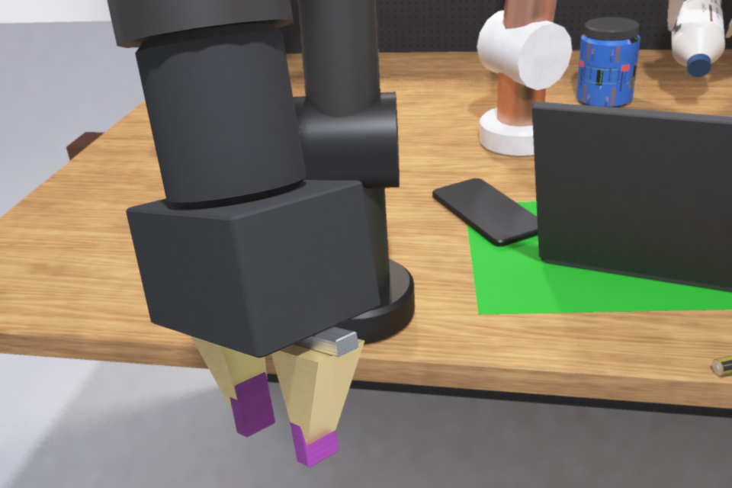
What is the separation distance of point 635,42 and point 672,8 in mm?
63

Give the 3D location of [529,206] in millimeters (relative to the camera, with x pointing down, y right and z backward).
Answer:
(-44, 189, -855)

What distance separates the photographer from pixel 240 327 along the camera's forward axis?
0.235m

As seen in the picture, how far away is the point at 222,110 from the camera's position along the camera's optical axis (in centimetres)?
23.6

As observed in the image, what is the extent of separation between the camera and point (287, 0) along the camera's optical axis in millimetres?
246

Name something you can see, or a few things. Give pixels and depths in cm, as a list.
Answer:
- jar (608,62): 105.6 cm

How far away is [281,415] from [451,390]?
1.385ft

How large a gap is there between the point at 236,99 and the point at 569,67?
3.722 ft

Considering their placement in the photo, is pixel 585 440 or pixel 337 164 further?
pixel 585 440

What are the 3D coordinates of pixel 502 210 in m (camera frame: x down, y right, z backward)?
(-0.038, 0.155, -0.834)

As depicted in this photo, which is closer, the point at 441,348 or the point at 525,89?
the point at 441,348

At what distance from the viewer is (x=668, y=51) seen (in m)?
1.309

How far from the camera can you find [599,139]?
1.940ft

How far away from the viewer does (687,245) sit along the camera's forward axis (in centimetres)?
65.7

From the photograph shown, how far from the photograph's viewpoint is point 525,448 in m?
1.674

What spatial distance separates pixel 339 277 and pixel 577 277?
0.520 metres

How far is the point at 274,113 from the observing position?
0.245 metres

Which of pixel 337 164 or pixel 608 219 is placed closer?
pixel 337 164
